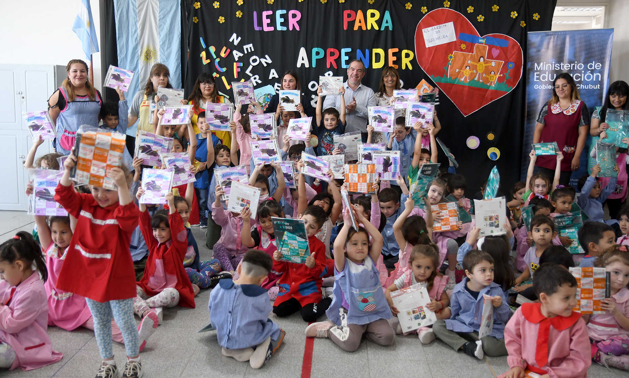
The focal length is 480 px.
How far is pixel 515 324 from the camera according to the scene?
243cm

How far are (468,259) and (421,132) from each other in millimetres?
2293

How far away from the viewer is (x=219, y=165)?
515 centimetres

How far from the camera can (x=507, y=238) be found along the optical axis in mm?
3486

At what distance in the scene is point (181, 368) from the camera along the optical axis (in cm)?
272

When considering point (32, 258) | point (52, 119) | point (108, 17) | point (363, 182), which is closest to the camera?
point (32, 258)

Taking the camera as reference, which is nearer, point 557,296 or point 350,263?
point 557,296

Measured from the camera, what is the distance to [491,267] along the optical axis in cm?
293

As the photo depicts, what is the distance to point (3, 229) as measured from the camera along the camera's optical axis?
542 cm

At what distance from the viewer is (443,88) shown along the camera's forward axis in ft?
21.4

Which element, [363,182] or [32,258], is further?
[363,182]

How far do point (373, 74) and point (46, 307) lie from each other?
4938 mm

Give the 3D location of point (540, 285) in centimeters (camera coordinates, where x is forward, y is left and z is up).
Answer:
(236, -112, -48)

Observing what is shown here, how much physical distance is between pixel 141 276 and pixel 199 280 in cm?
49

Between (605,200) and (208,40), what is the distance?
5.29m

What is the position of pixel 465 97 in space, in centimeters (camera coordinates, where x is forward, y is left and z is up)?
(651, -205, 125)

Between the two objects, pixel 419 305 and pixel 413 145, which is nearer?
pixel 419 305

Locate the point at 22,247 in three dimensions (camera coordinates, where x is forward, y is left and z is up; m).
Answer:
(2.72, 1.66, -0.34)

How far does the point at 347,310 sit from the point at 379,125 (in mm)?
2467

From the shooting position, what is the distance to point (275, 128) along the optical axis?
4.90 meters

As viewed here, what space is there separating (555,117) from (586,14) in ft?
8.64

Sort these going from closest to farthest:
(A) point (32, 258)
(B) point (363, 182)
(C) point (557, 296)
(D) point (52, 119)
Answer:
(C) point (557, 296) → (A) point (32, 258) → (B) point (363, 182) → (D) point (52, 119)

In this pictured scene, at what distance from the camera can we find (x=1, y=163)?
6.36 m
